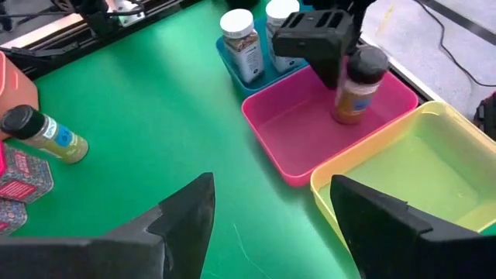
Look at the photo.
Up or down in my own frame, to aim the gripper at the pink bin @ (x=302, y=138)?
Down
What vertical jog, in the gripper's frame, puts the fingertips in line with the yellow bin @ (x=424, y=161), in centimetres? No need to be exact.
8 cm down
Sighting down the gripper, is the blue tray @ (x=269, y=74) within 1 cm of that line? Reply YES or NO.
NO
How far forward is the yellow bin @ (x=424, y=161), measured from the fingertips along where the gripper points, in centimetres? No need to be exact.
Roughly 20 cm
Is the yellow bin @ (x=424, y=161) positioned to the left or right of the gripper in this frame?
Right
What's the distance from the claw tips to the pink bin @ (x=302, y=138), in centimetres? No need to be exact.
Roughly 26 cm
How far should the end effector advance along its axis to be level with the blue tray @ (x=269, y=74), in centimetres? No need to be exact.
Roughly 35 cm
